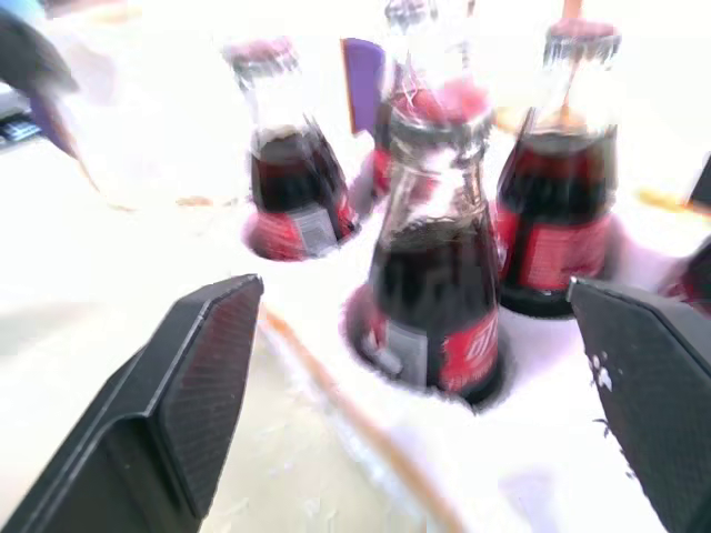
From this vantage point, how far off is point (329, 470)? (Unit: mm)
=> 234 millimeters
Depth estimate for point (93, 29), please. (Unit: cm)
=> 33.1 centimeters
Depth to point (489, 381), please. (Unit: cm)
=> 18.4 centimeters
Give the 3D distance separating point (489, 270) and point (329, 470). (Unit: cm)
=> 14.4 centimeters
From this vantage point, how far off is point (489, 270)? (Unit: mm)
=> 163 millimeters
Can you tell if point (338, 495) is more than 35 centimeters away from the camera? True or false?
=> False
